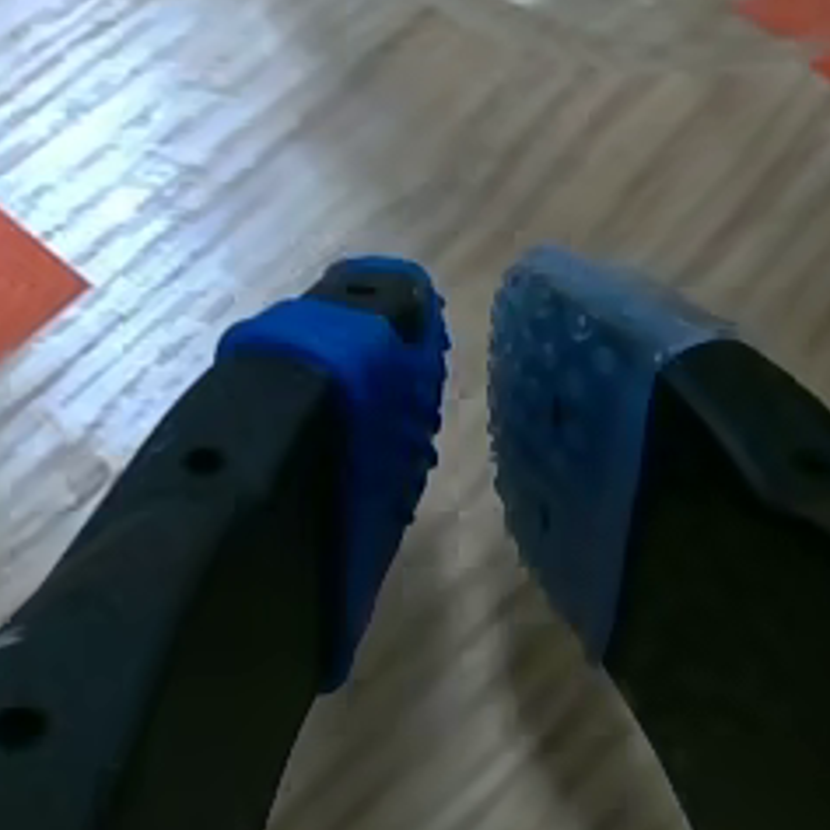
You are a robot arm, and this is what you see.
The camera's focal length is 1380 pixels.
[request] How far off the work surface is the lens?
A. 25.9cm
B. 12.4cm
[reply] B
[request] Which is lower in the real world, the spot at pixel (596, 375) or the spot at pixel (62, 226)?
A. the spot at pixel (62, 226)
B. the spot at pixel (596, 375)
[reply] A
